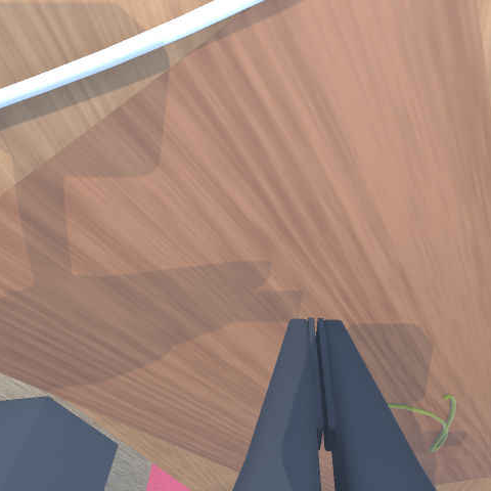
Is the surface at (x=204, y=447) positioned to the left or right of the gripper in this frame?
Should be left.
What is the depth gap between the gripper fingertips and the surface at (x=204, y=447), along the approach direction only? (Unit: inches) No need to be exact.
Looks like 3in.
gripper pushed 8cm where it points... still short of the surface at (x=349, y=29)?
No.
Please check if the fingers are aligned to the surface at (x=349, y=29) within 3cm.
No.
